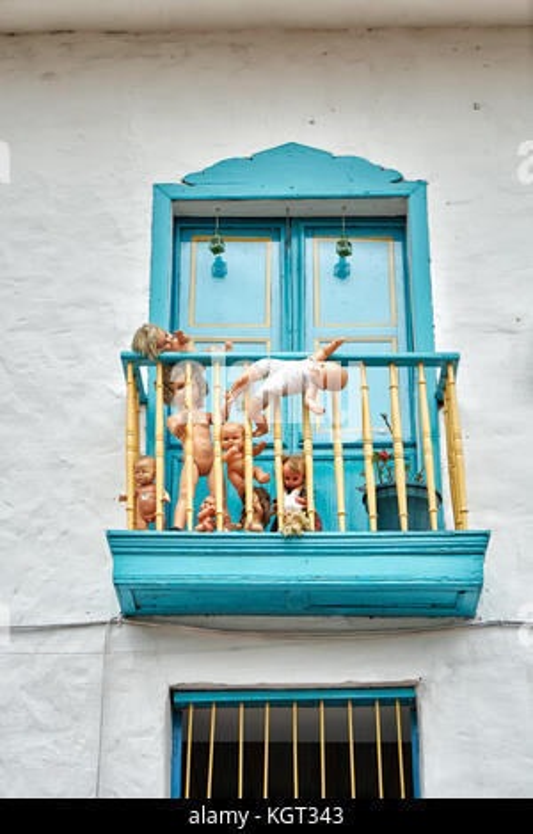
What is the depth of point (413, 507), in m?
6.535
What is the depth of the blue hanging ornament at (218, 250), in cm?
764.5
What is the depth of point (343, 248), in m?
7.656
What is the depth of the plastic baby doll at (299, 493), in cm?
656.6
